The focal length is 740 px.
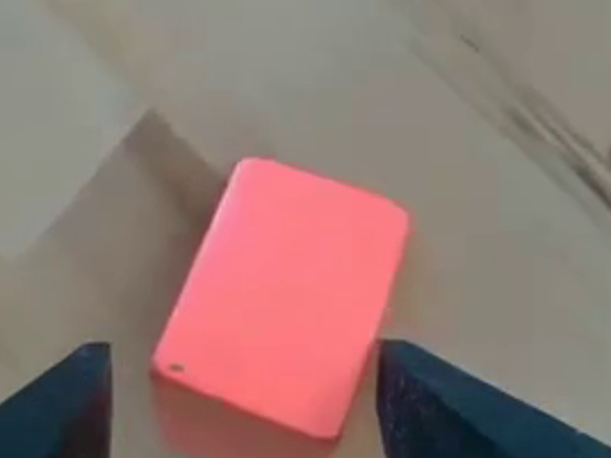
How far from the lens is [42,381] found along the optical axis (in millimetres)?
86

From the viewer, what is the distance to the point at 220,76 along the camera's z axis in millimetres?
124

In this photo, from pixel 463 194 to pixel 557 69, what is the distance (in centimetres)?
2.2

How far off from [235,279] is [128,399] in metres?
0.045

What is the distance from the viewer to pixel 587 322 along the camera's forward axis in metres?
0.123

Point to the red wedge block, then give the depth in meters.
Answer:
[283, 297], 0.112 meters

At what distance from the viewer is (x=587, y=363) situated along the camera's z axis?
12.4 cm

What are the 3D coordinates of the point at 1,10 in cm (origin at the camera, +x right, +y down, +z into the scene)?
(-5.5, -4.0, 12.8)

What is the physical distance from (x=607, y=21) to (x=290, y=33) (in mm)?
45

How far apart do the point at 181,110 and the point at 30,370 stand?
0.204 feet

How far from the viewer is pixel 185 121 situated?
0.127 meters

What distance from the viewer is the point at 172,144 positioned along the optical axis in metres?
0.128

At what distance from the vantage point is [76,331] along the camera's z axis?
13.9 centimetres

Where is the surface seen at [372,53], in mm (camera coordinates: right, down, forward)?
(10, -27, 119)

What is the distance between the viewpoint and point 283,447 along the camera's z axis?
4.47 inches

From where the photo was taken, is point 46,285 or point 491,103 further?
point 46,285
